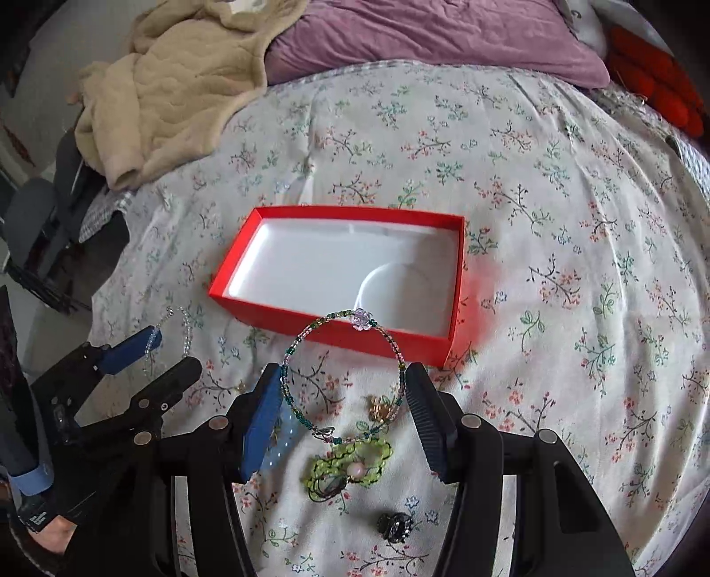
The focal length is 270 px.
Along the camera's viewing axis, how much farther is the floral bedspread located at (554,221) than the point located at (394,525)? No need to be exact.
about 3 inches
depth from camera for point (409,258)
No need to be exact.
about 8 inches
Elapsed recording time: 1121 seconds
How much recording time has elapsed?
The elapsed recording time is 1121 seconds.
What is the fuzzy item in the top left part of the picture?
A beige blanket or garment
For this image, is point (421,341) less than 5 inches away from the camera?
nope
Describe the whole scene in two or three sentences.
A bed is covered with a pale, flower-patterned sheet, with a beige blanket and a purple fabric item toward the top. An open red box with a white inside sits on the bed, with several pieces of beaded jewelry and small trinkets near it. Black gripper jaws reach in from the bottom and left of the view.
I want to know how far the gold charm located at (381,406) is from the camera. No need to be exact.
about 7 inches
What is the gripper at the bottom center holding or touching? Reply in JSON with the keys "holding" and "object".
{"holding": true, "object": "beaded bracelet"}
